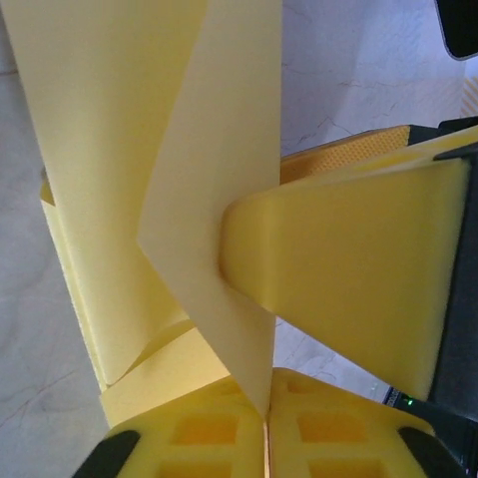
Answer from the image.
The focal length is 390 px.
Work out how far the gripper fingertips are from the yellow paper located at <102, 64>. A rough figure will do. Tell me briefly.
Answer: Looks like 3 inches.
